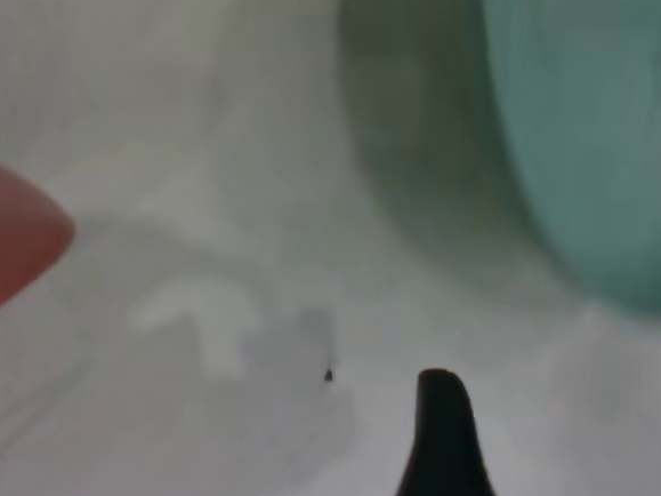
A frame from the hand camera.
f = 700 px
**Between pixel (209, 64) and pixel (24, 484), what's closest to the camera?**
pixel (24, 484)

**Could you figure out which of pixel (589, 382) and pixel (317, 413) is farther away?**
pixel (589, 382)

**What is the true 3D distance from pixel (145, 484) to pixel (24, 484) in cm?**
3.9

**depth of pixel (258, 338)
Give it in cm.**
26.5

